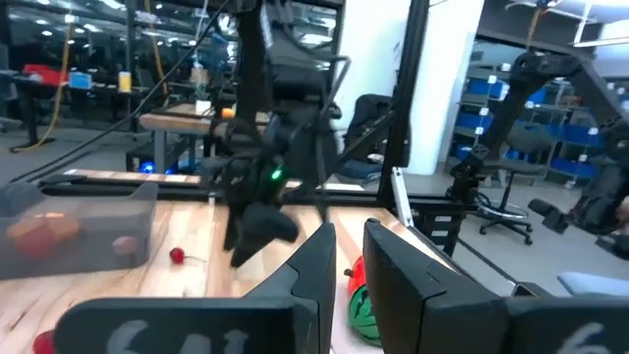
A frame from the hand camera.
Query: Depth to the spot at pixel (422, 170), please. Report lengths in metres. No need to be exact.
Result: About 4.36 m from the camera.
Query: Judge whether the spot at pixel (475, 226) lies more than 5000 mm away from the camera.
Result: No
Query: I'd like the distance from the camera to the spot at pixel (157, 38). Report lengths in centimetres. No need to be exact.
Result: It's about 347 cm away.
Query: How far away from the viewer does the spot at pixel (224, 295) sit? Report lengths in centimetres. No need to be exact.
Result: Maybe 40 cm.
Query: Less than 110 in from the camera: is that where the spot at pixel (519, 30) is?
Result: No
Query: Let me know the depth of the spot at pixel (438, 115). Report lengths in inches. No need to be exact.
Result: I'd estimate 166 in.
